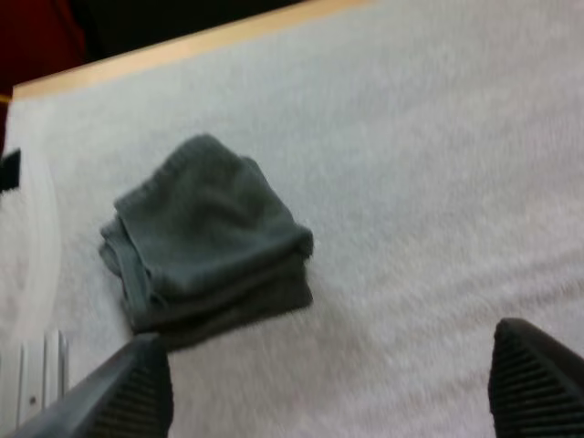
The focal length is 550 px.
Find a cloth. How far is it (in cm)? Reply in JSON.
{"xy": [207, 251], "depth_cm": 45.5}
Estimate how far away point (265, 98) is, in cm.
66.7
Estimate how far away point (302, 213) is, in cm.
53.6
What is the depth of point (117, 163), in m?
0.623
